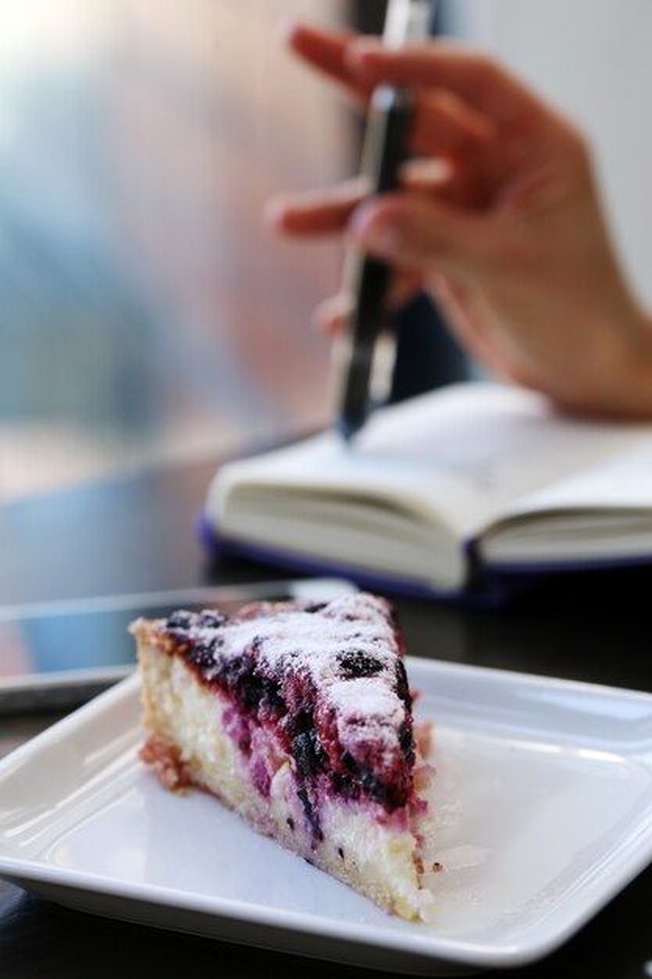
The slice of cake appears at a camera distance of 53.2 cm.
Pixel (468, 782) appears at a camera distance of 54.7 cm.
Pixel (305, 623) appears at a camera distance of 56.4 cm.
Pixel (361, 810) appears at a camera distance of 50.6 cm.
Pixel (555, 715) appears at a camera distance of 57.5 cm.
